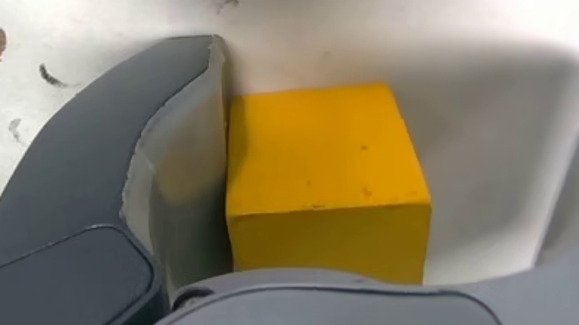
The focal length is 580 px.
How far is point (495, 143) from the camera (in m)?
0.150
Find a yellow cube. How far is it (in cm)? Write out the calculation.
Position in the image: (326, 161)
Endpoints: (228, 183), (426, 183)
Size in the image = 426 - 228 = 198 px
True size ≈ 3.9 cm
Depth = focal length * true size / size in the image = 580 * 3.9 / 198 = 11.4 cm
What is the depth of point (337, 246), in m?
0.114
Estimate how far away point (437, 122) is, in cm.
14.7
